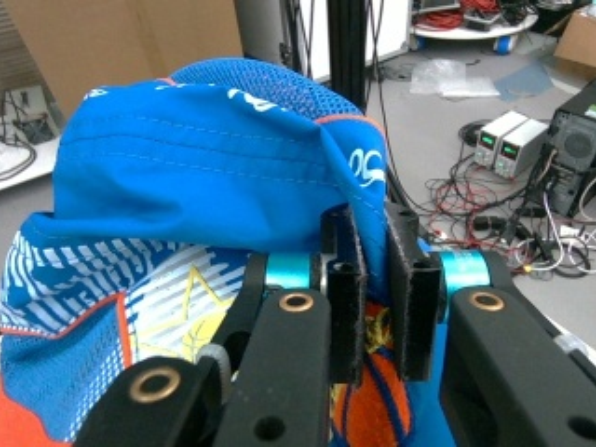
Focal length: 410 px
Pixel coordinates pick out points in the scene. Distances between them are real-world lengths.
I want to know how far point column 572, row 293 is from point column 488, row 202. About 1.3 feet apart.
I want to know how far point column 17, row 183 is from point column 393, row 90. About 5.8 feet apart.
I want to know how far point column 406, row 28 is from point column 51, row 120. About 5.8 feet apart.
I need to know which is nearer the camera, point column 17, row 183 or point column 488, row 202. Point column 488, row 202 is nearer the lens.
